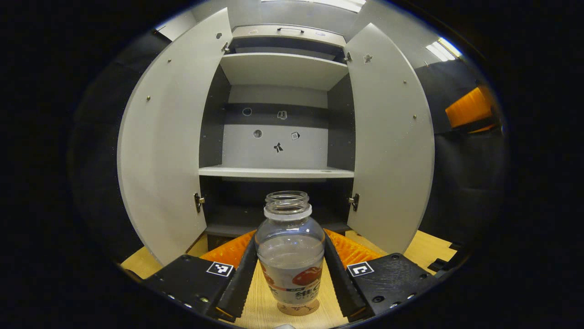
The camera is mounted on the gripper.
**So how far away from us is point <346, 143> in this picture?**
48.5 centimeters

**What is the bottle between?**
The bottle is between the two fingers of the gripper.

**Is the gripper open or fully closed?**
The gripper is open, with its fingers apart.

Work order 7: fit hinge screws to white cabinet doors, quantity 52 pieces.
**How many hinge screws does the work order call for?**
The work order calls for 52 pieces.

**Give the depth of the cabinet at <278, 133> relative to the camera.**
61.6 centimeters

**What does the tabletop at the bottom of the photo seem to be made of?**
It seems to be made of light-coloured wood.

